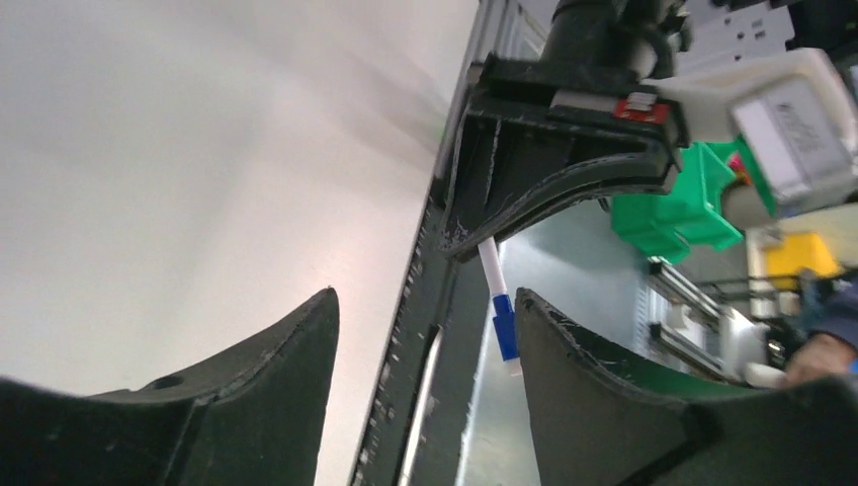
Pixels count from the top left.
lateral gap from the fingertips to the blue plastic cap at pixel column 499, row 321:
Right: 0.036 m
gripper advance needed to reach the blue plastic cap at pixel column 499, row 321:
0.030 m
